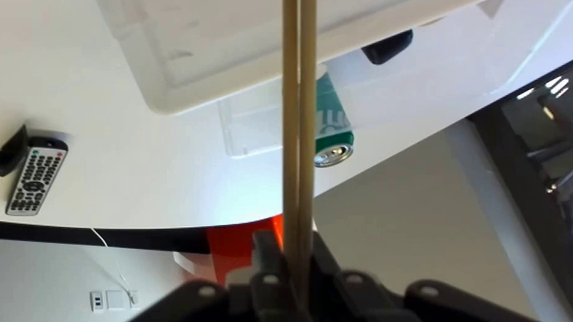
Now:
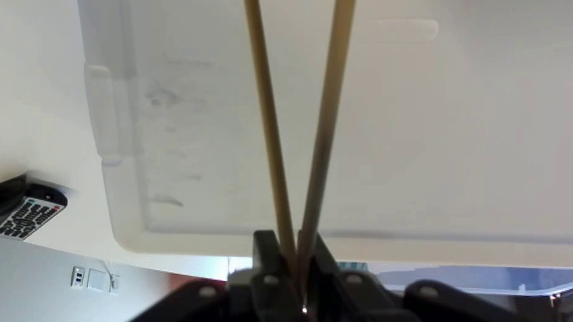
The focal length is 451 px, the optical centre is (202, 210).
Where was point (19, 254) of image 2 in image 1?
[34, 292]
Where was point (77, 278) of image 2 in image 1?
[97, 302]
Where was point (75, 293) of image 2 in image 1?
[96, 318]
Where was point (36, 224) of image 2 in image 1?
[44, 185]
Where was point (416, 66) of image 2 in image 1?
out of view
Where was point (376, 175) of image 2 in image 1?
out of view
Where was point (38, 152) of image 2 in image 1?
[30, 93]
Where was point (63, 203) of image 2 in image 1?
[64, 148]
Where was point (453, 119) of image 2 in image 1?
out of view
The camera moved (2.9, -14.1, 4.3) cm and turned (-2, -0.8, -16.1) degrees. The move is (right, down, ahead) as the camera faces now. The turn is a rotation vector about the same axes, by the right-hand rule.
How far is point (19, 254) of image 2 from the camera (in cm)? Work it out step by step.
Same point in image 1: (34, 292)
Lens distortion: small
Corrected for the turn = (34, 292) rotated by (2, 0.8, 16.1) degrees = (28, 227)
Parallax in y = 227 - 254 = -27 px
Pixels from centre = 227 - 210 = 17 px
Depth = (focal length * move down - pixels from centre * move ahead) / parallax = (451 * (-14.1) - 17 * 4.3) / (-27) = (-6359.1 - 73.1) / (-27) = -6432.2 / (-27) = 238.2 cm
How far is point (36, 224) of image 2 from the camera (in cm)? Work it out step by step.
Same point in image 1: (44, 185)
Lens distortion: small
Corrected for the turn = (44, 185) rotated by (2, 0.8, 16.1) degrees = (66, 128)
Parallax in y = 128 - 224 = -96 px
Pixels from centre = 128 - 210 = -82 px
Depth = (focal length * move down - pixels from centre * move ahead) / parallax = (451 * (-14.1) - (-82) * 4.3) / (-96) = (-6359.1 - (-352.6)) / (-96) = -6006.5 / (-96) = 62.6 cm
